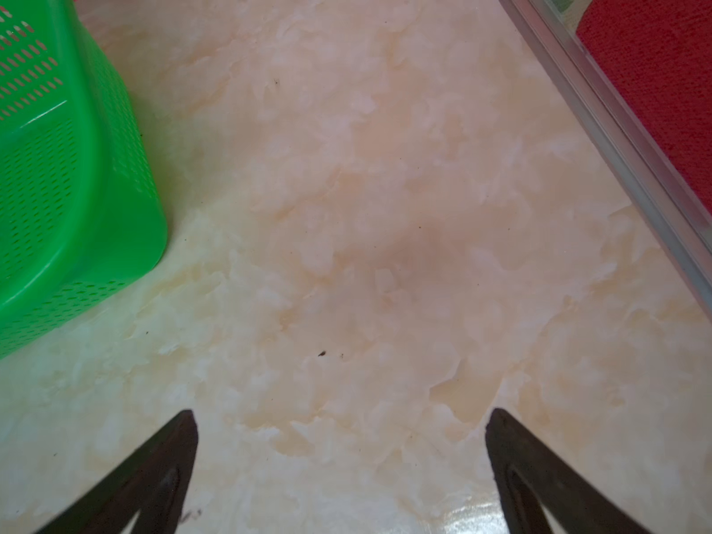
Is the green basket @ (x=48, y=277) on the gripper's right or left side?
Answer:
That's left.
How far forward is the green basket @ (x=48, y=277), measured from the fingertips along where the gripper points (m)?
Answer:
Something like 0.061 meters.
